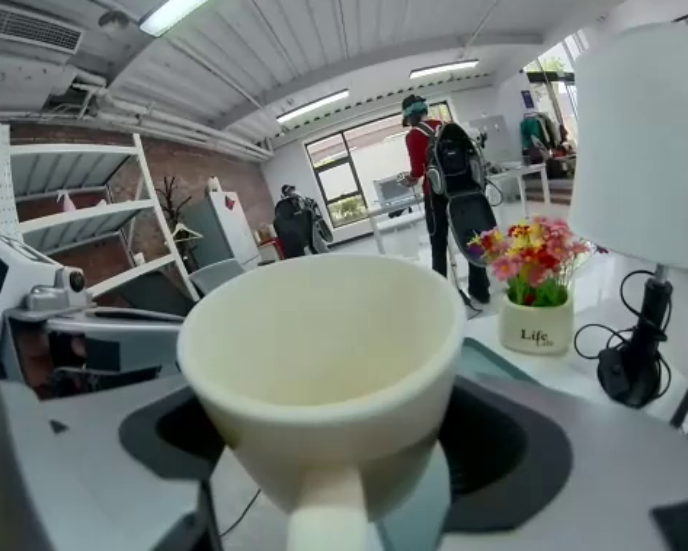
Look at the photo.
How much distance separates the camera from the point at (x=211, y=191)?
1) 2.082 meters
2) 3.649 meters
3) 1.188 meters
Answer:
1) 2.082 meters
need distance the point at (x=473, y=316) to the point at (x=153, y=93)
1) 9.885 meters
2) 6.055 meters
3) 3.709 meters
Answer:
3) 3.709 meters
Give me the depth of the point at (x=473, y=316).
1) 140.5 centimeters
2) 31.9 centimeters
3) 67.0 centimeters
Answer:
1) 140.5 centimeters
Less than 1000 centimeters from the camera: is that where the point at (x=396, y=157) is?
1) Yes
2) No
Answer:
1) Yes
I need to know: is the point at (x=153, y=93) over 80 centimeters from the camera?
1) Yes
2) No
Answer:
1) Yes
